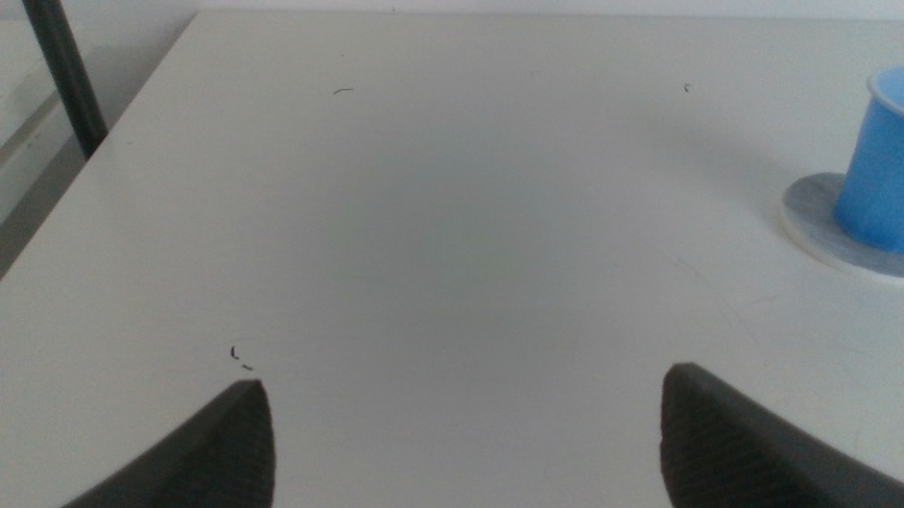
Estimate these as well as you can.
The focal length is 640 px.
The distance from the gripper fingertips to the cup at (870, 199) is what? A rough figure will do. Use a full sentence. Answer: Distance from the claw tips to the cup at (870, 199) is estimated at 0.30 meters.
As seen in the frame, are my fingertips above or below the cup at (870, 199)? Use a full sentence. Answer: In the frame, the fingertips are below the cup at (870, 199).
